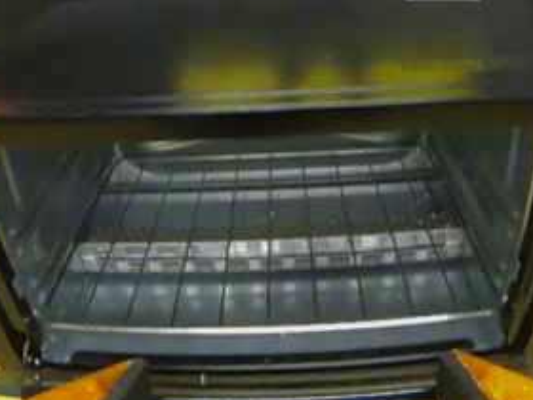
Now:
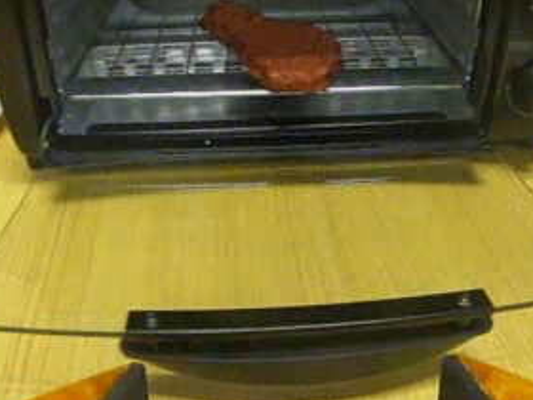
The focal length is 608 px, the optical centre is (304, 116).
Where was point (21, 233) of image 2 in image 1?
out of view
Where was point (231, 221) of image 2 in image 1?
out of view
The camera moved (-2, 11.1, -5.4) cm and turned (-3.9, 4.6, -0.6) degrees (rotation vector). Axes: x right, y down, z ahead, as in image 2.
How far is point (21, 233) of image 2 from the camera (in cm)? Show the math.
Match in image 1: out of view, so can't triangulate
Estimated depth ≈ 29.4 cm
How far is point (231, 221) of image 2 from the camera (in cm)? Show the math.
Match in image 1: out of view, so can't triangulate
Estimated depth ≈ 31.1 cm
